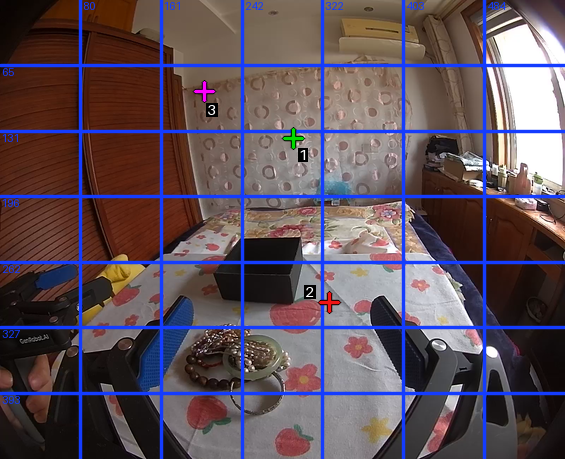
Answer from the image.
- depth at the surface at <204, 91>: 73.4 inches.
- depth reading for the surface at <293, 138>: 77.5 inches.
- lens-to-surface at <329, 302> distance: 12.7 inches.
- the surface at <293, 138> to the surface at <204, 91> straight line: 45.3 inches.
